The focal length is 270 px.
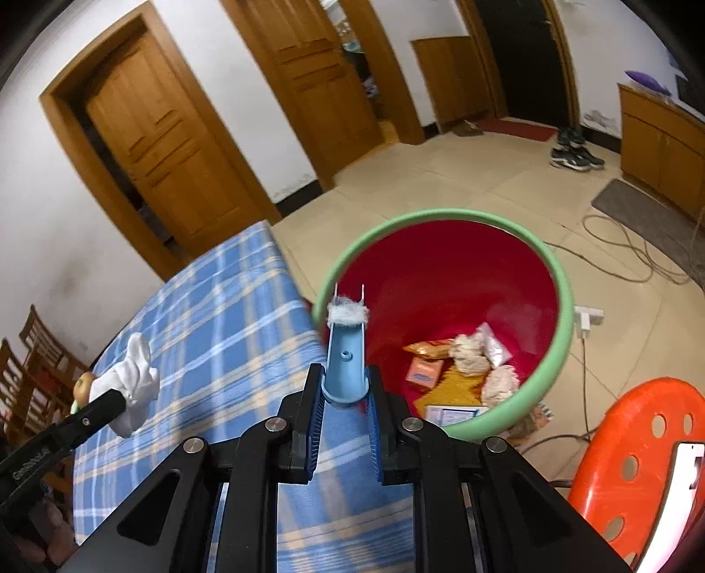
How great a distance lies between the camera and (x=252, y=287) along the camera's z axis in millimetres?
310

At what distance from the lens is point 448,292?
36.1cm

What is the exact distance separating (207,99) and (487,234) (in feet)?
5.718

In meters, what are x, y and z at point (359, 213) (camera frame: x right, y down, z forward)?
(0.071, -0.495, 1.473)

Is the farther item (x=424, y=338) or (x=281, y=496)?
(x=424, y=338)

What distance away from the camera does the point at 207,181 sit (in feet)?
5.460

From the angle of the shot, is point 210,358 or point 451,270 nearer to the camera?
point 210,358

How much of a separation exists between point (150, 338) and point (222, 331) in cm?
19.1

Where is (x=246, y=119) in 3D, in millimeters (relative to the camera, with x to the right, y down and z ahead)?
(-618, -1126, 1325)

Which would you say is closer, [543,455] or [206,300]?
[206,300]

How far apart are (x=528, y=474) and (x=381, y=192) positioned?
5.460 feet

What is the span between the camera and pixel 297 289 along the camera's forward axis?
0.283 meters

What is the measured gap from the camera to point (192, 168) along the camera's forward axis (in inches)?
61.62

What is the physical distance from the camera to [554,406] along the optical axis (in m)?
0.496

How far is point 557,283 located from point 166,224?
2.397 metres

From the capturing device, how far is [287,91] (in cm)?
134.1

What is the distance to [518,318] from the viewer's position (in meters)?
0.300
